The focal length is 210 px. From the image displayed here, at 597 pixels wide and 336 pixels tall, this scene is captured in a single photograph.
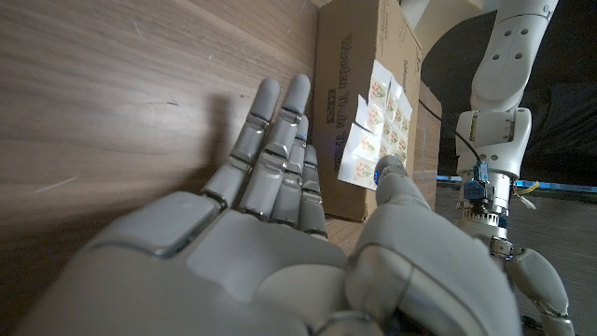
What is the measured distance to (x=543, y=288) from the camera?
0.241m

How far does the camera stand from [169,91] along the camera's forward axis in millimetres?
127

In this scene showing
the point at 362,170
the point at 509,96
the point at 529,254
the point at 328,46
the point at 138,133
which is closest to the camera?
the point at 138,133

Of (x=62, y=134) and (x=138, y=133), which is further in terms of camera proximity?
(x=138, y=133)

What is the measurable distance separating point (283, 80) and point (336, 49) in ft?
0.202

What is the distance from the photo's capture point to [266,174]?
0.100 m

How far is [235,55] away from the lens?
0.511 feet

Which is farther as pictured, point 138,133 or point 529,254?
point 529,254

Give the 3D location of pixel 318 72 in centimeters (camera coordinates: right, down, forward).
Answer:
(1.7, -10.0, 21.8)

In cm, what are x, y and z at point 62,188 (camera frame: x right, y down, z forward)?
(-11.3, 0.6, 9.8)

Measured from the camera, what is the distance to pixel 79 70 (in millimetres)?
99

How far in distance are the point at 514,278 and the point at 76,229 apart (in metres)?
0.422

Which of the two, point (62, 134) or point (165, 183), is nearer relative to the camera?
point (62, 134)

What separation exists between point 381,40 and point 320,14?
3.08 inches

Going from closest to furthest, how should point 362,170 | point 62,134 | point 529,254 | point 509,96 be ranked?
point 62,134 < point 362,170 < point 529,254 < point 509,96

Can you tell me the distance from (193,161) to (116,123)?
0.042 metres

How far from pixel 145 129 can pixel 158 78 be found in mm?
29

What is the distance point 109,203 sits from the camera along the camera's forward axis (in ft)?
0.363

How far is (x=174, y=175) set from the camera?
0.132 meters

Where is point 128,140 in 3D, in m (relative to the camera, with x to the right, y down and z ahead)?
(-0.096, -0.018, 0.114)

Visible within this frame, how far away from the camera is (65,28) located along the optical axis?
0.312 feet

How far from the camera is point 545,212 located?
125.3 cm

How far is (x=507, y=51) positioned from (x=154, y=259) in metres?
0.526
